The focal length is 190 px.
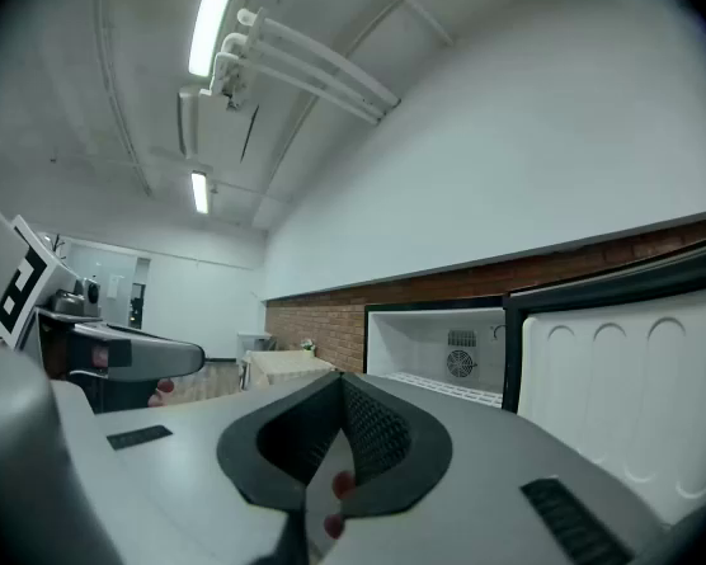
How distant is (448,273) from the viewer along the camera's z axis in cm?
93.0

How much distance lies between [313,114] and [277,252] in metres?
2.193

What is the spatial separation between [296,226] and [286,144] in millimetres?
1086

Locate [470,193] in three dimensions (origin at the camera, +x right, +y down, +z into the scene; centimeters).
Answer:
(52.3, -39.0, 72.6)

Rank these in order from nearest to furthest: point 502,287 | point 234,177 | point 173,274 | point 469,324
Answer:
point 469,324
point 502,287
point 234,177
point 173,274

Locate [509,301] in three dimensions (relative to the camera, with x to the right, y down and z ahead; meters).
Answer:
(0.222, 0.029, 0.229)

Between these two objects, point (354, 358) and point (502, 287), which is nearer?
point (502, 287)

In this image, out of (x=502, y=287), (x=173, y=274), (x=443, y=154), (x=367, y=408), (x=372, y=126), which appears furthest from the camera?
(x=173, y=274)

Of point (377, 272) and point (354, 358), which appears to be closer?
point (377, 272)

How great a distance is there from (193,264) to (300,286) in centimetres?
280.9

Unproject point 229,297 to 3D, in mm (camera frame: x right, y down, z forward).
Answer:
(-2510, 324, 3487)

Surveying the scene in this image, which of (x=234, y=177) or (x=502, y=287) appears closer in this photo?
(x=502, y=287)

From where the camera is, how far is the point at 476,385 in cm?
45.4

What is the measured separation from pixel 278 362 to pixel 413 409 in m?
1.787

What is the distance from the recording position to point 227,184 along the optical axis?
2.621m

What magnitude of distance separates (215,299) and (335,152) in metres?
3.426

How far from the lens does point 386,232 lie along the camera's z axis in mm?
1143

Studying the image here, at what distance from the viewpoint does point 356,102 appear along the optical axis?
118.7 cm

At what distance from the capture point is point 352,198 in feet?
4.953

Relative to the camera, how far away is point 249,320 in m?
3.639

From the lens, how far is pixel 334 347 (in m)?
1.660

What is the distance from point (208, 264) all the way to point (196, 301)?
78.2 cm

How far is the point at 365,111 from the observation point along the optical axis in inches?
49.99
